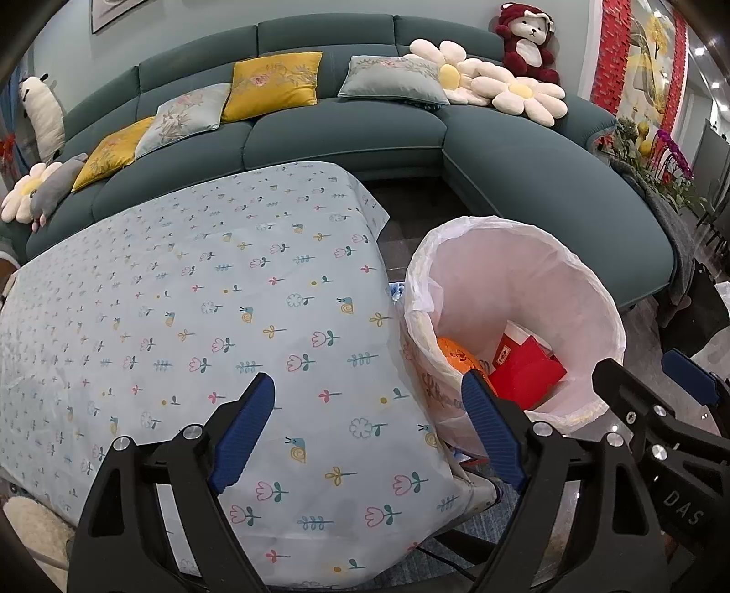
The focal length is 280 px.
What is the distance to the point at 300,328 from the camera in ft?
0.795

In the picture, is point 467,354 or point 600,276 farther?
point 600,276

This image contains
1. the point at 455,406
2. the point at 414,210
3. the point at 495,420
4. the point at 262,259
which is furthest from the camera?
the point at 414,210

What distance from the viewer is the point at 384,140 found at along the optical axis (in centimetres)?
81.8

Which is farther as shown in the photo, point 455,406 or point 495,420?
point 455,406

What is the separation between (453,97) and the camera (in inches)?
39.49

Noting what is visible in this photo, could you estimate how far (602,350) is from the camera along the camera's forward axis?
0.720 ft

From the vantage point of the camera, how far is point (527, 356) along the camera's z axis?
0.309 meters

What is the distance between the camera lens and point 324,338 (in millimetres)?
236

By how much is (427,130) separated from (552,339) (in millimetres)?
806

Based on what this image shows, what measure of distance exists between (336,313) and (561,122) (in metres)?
1.441

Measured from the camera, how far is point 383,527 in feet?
0.458

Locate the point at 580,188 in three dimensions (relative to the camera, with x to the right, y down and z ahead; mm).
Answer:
(546, -275, 523)

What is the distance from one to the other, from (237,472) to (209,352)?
7.40 inches

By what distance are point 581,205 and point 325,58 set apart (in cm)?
123.4

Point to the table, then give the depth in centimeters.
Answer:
(182, 297), 26.6 centimeters

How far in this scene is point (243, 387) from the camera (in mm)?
205

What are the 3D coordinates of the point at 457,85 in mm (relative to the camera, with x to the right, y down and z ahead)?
(458, -1061, 1061)
